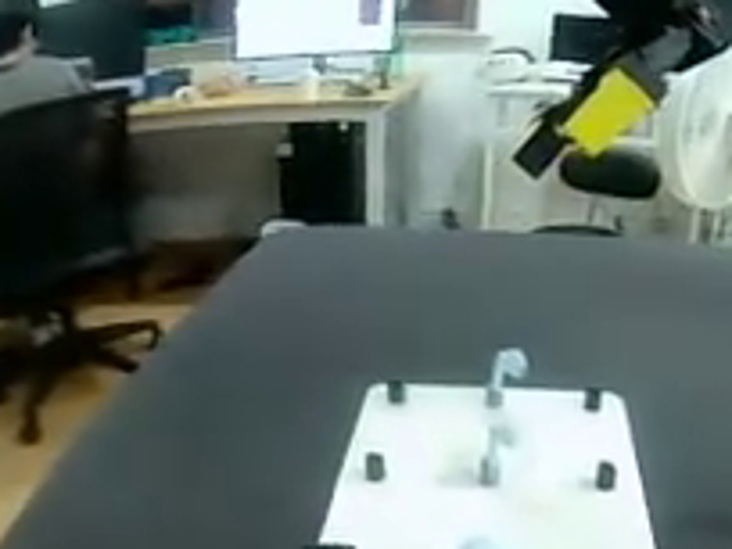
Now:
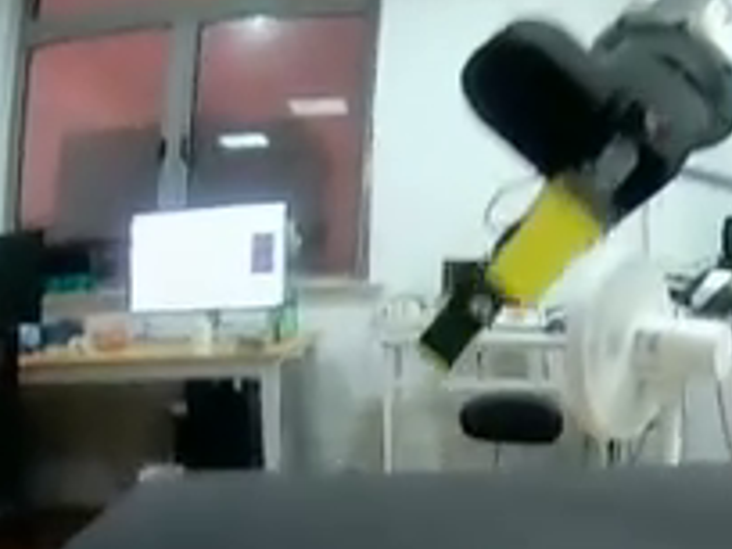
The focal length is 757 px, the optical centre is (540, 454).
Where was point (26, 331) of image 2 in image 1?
[131, 85]
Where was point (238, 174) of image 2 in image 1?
out of view
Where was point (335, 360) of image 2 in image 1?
[440, 104]
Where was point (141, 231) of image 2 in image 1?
out of view
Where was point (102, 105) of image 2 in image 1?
out of view
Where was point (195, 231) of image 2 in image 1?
out of view
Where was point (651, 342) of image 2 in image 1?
out of view
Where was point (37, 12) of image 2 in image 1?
out of view
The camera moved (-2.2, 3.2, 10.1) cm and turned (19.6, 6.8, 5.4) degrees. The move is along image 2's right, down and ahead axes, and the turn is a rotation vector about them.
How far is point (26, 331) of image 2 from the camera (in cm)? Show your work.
In image 1: (131, 85)
Lens distortion: too large to triangulate
Depth by eye ≈ 203.0 cm
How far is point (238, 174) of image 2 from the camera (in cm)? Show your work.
In image 1: out of view, so can't triangulate
Depth by eye ≈ 264.3 cm
